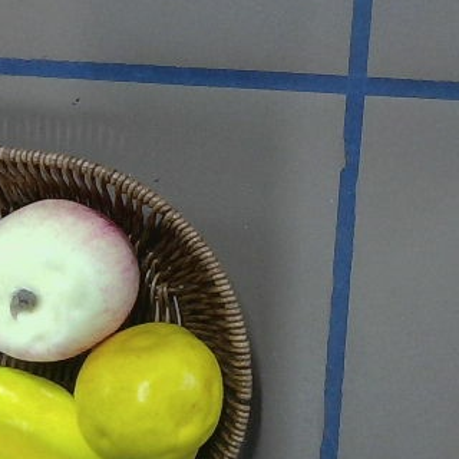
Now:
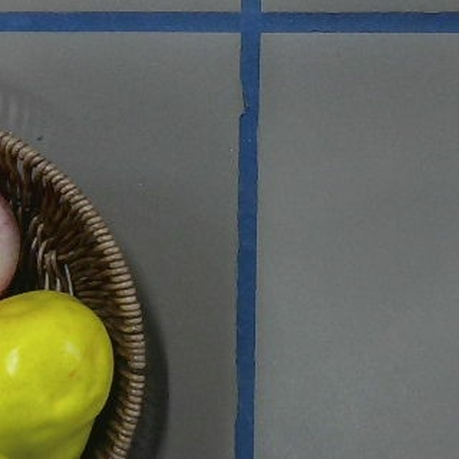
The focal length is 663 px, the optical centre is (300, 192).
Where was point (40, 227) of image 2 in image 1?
[155, 261]
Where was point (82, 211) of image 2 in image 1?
[203, 256]
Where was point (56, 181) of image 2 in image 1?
[181, 228]
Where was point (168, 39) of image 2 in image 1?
[279, 97]
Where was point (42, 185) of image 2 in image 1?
[165, 229]
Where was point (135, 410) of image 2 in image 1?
[240, 436]
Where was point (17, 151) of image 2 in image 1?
[148, 199]
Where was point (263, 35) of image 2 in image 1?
[366, 97]
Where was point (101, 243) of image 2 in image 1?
[218, 285]
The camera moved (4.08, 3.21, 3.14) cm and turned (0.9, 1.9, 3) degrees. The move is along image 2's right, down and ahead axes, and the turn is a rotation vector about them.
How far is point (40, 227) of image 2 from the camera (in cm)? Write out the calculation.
In image 1: (155, 261)
Lens distortion: small
Corrected for the turn = (155, 261) rotated by (-0.9, -1.9, -3) degrees = (136, 280)
Shift in x = 136 - 40 = 96 px
Pixels from centre = 136 - 300 = -164 px
Depth = (focal length × move right - pixels from centre × move ahead) / shift = (663 × 4.08 - (-164) × 3.14) / 96 = (2705.04 - (-514.96)) / 96 = 3220 / 96 = 33.5 cm
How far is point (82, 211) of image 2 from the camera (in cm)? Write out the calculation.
In image 1: (203, 256)
Lens distortion: small
Corrected for the turn = (203, 256) rotated by (-0.9, -1.9, -3) degrees = (184, 273)
Shift in x = 184 - 82 = 102 px
Pixels from centre = 184 - 300 = -116 px
Depth = (focal length × move right - pixels from centre × move ahead) / shift = (663 × 4.08 - (-116) × 3.14) / 102 = (2705.04 - (-364.24)) / 102 = 3069.28 / 102 = 30.1 cm
